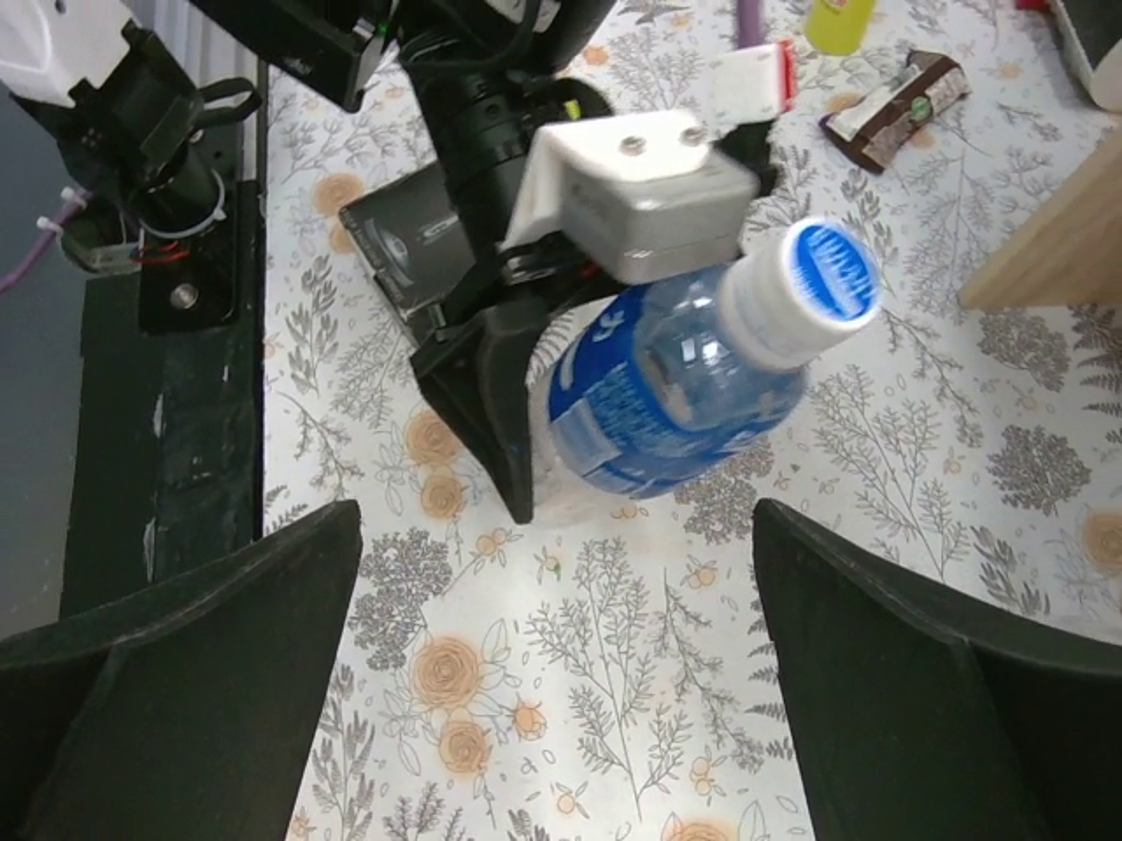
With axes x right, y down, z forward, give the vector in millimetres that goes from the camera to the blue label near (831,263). 63, -38, 159
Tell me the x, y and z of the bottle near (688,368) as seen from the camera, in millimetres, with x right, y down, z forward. 33, -16, 183
